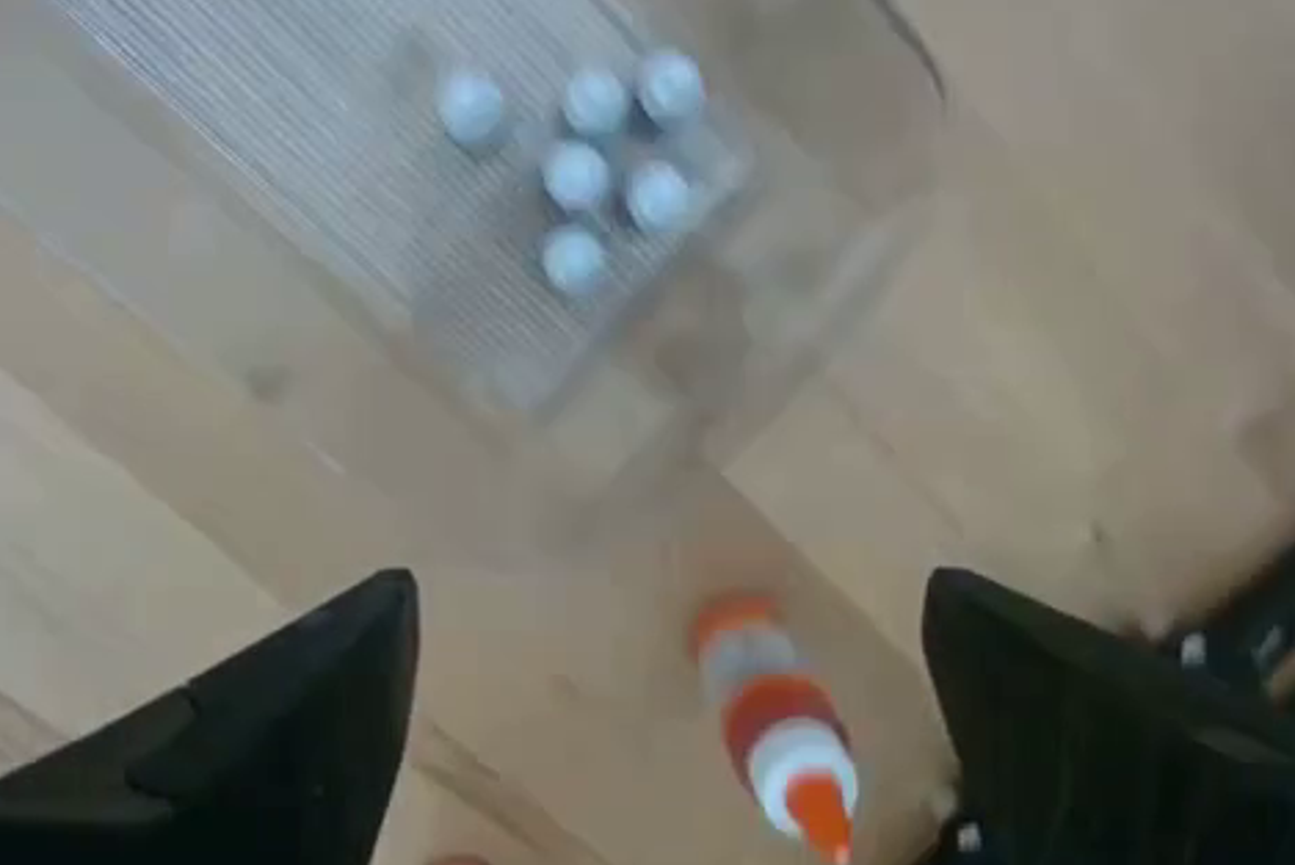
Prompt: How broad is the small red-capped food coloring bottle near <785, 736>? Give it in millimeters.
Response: I'd estimate 32 mm.

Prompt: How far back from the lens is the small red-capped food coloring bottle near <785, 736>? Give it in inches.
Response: Its depth is about 9.6 in.

